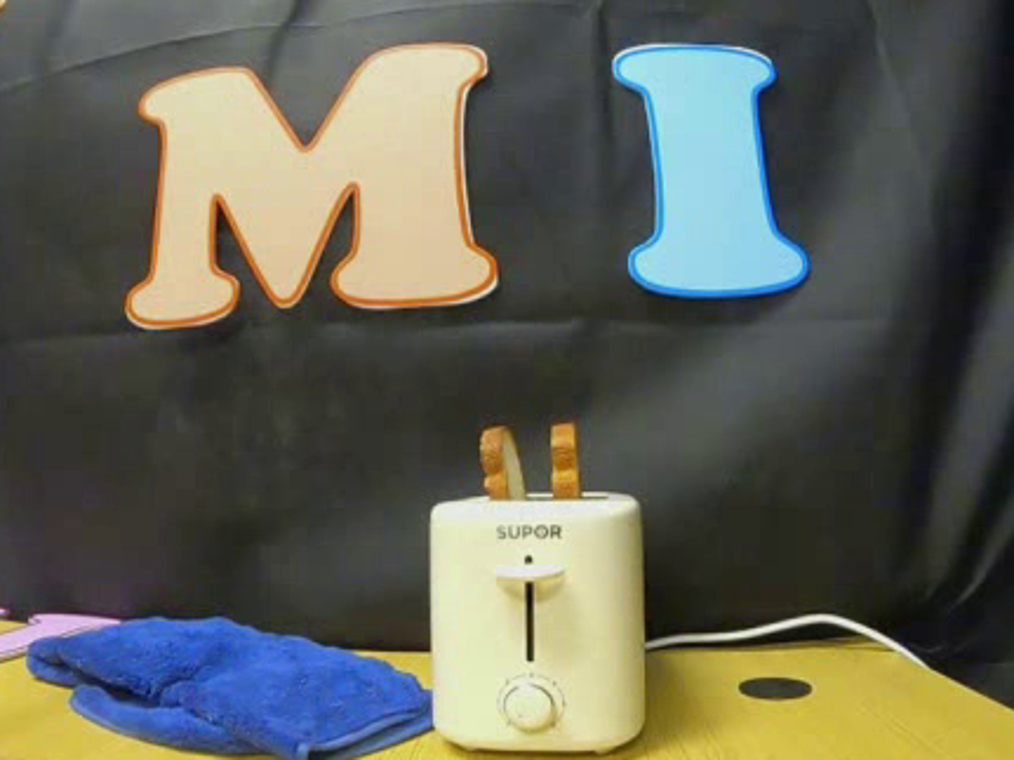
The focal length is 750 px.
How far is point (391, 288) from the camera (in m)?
0.69
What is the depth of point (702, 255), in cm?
66.5
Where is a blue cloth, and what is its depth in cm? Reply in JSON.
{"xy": [205, 683], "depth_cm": 47.5}
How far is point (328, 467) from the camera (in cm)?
72.6
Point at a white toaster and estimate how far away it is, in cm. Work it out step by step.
Location: (539, 631)
Opposite edges: (430, 627), (644, 620)
Size in pixels = √((644 − 430)² + (627 − 620)²) = 214 px
True size ≈ 12.9 cm
Depth = focal length × true size / size in pixels = 750 × 12.9 / 214 = 45.2 cm
